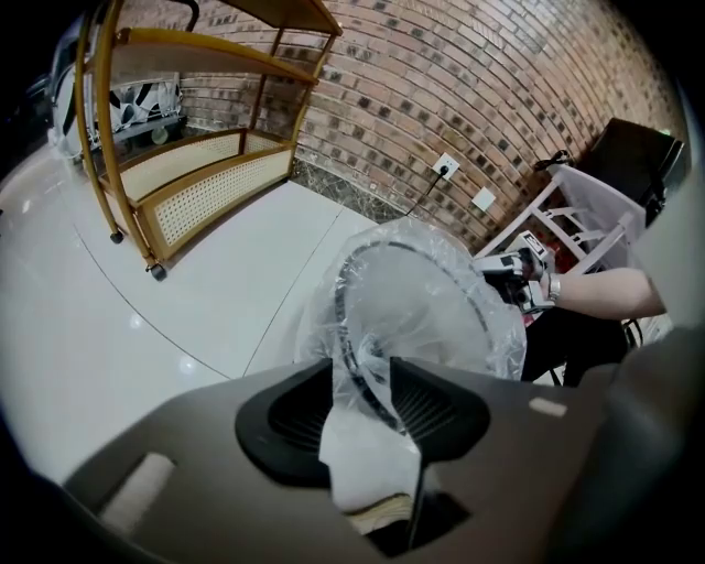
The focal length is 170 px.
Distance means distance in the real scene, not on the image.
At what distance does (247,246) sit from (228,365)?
31.7 centimetres

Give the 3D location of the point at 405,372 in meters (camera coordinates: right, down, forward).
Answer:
(0.026, 0.050, 0.080)

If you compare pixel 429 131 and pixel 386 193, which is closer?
pixel 429 131

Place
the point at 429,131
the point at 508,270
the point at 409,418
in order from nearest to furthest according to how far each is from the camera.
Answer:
the point at 409,418 → the point at 508,270 → the point at 429,131

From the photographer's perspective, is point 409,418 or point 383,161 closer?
point 409,418

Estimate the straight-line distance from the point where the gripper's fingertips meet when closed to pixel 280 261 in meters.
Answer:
0.415

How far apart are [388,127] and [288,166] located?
0.446 metres

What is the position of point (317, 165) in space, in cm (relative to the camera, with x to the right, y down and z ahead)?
(-18.2, -52.5, 67.0)

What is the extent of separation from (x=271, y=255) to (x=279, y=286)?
0.110 metres

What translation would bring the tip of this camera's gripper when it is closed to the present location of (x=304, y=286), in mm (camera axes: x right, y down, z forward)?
(-149, -34, 323)

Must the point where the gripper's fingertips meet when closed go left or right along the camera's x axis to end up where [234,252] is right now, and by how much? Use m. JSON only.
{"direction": "left", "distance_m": 0.342}

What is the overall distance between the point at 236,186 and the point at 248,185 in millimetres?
60

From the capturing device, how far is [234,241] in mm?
408

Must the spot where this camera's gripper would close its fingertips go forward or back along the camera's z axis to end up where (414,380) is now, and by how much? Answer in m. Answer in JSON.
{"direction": "back", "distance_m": 0.038}

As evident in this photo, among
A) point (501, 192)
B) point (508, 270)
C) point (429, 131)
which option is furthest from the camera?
point (501, 192)

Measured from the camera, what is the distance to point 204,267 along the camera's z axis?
329mm

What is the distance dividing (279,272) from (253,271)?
0.217ft

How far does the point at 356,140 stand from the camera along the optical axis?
22.65 inches

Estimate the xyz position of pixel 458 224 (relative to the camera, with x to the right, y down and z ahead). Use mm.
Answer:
(512, -281, 744)

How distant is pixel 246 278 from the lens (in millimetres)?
370

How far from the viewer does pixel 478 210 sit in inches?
26.36

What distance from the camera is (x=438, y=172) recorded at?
593 millimetres

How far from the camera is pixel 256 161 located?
0.408 m

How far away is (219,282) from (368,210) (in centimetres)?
68.5

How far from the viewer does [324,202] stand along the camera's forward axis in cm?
72.9

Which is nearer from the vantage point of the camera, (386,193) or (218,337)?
(218,337)

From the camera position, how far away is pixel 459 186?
24.36 inches
